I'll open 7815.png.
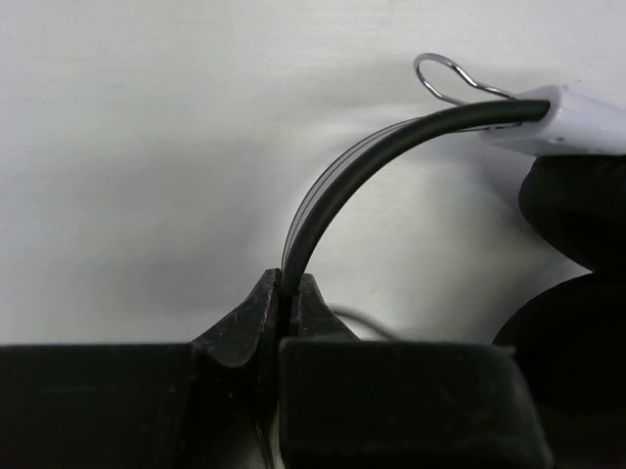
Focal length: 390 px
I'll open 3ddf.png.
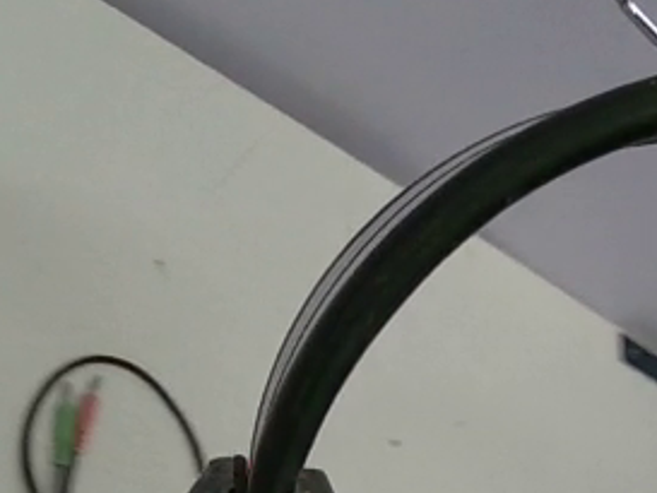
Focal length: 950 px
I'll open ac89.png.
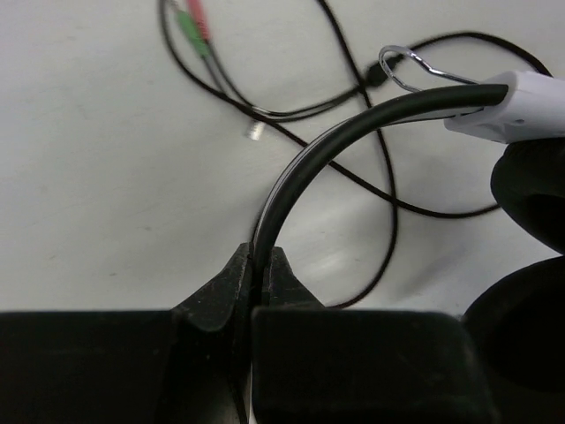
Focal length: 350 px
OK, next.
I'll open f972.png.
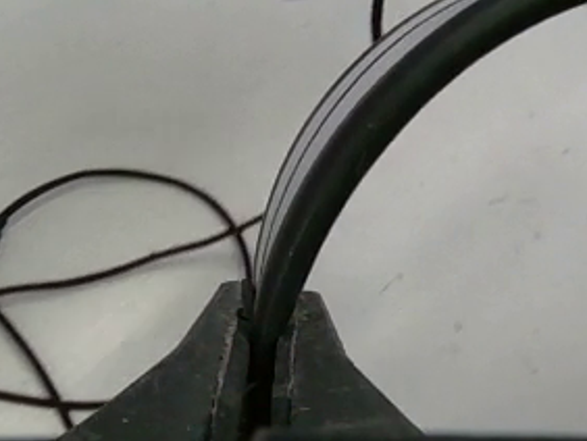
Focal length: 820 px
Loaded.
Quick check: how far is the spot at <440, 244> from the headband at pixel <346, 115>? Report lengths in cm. 42.6 cm
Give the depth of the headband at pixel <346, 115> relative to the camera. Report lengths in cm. 12.0 cm
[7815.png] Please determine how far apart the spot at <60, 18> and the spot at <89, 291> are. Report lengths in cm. 13.2 cm
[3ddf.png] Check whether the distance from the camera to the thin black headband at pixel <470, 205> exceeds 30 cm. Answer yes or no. no
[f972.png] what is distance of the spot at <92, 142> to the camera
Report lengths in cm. 48.6 cm
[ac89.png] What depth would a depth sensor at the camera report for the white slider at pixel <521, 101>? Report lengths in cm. 11.5 cm
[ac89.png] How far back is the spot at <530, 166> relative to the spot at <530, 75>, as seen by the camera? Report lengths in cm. 2.1 cm
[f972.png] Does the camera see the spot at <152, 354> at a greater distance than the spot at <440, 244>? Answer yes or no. no
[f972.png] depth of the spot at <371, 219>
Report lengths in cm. 52.7 cm
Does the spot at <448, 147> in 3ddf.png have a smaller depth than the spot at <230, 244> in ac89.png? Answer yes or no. no
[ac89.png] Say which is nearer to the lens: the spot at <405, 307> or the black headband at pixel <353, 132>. the black headband at pixel <353, 132>
